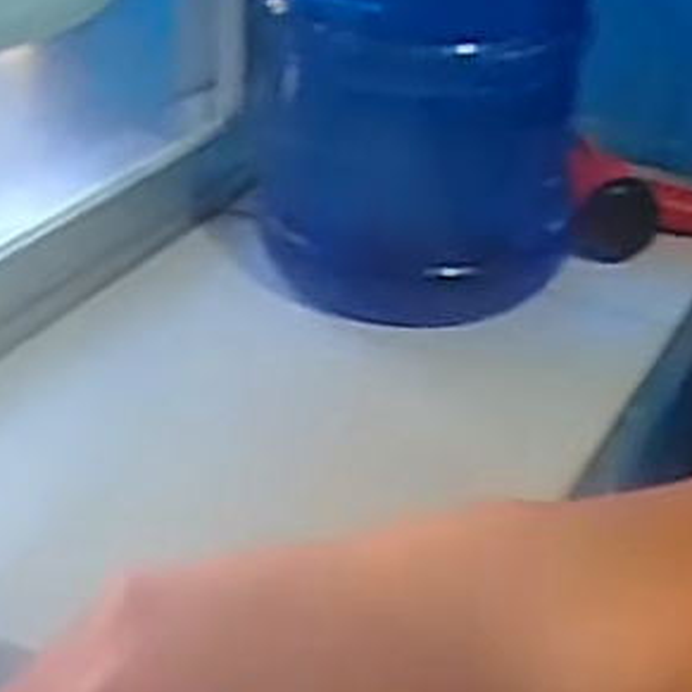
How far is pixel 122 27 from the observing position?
1176 millimetres

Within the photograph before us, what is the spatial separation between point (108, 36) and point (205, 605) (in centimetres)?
94.4

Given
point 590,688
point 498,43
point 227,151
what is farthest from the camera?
point 227,151

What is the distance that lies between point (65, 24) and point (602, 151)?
0.47 m

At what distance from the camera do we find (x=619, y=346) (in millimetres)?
1182

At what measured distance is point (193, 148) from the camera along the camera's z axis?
1272mm

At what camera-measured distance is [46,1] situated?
101.7 cm

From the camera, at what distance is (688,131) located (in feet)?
4.26

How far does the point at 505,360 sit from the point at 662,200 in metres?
0.20

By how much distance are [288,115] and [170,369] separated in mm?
242

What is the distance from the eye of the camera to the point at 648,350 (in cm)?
120.8

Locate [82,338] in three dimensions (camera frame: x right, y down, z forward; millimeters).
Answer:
(-189, -6, 1067)

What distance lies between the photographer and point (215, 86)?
4.352ft

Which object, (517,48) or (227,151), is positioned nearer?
(517,48)

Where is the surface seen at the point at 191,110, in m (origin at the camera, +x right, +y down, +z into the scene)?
(-0.140, -0.212, 1.326)

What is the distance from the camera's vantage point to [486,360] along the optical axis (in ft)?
3.73

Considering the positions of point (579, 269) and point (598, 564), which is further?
point (579, 269)

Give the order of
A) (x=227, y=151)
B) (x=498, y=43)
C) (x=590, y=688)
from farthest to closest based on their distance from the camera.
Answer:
(x=227, y=151), (x=498, y=43), (x=590, y=688)

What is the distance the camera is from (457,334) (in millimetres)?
1124

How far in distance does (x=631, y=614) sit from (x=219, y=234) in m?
0.96

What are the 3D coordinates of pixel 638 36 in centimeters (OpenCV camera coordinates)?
(23.3, -24.6, 115.9)

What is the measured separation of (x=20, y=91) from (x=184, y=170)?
0.24 meters
